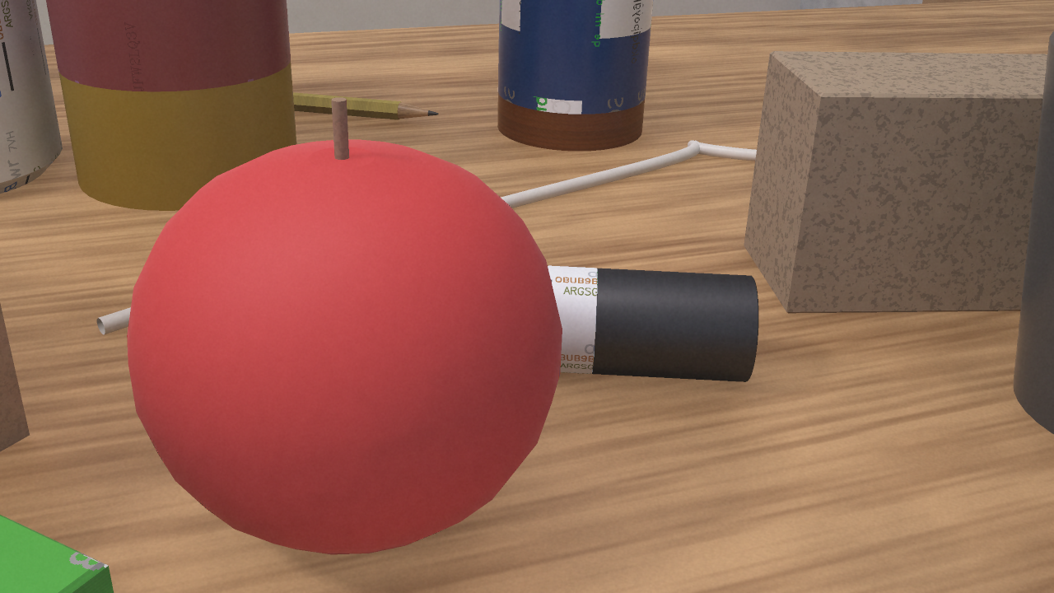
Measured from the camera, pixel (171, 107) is 32.7 centimeters away.
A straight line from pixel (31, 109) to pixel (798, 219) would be 25.2 centimeters long.
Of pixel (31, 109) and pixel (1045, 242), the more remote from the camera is pixel (31, 109).
